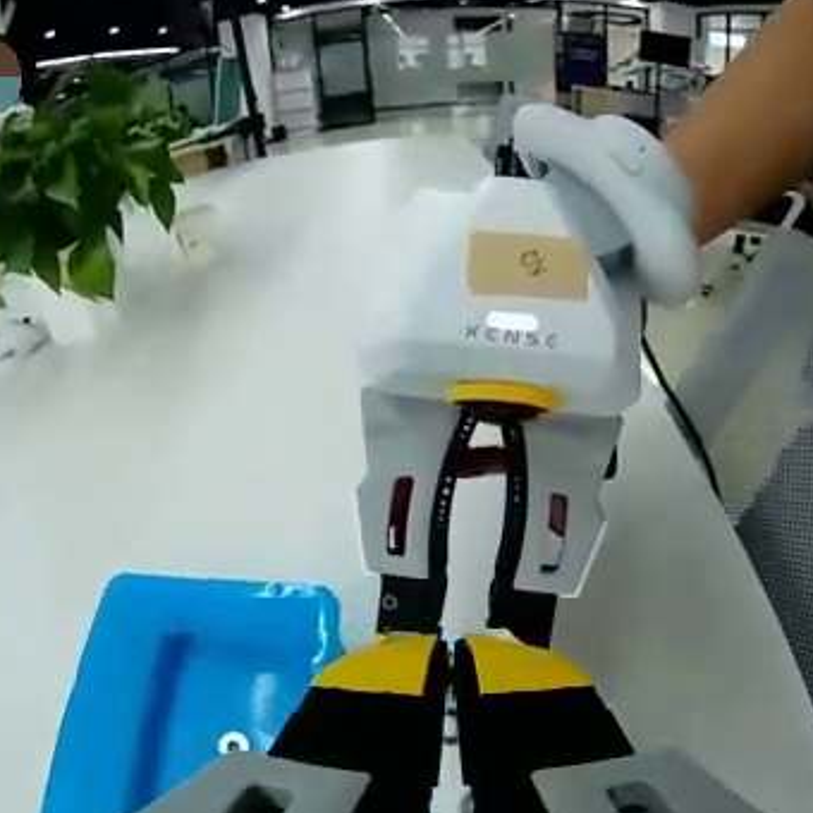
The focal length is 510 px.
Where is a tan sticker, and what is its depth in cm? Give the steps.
Pixel: (510, 264)
Edges: (467, 262), (586, 269)
Size in pixels = sqrt((586 - 467)**2 + (269 - 262)**2) = 119 px
Actual size ~ 2.6 cm
Depth = focal length * actual size / size in pixels = 510 * 2.6 / 119 = 11.1 cm
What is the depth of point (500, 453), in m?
0.188
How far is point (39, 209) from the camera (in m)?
0.359
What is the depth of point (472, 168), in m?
0.986
